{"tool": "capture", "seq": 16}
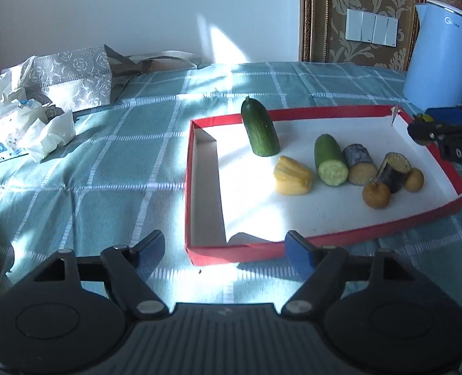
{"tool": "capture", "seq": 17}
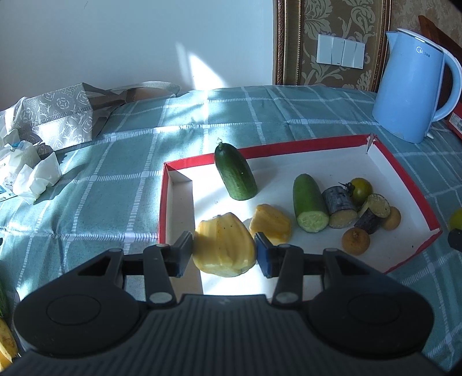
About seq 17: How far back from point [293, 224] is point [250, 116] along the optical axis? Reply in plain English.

0.170m, approximately.

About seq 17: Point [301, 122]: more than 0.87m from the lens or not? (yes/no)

no

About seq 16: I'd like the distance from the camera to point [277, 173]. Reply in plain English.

The camera is 0.243m from point [277, 173].

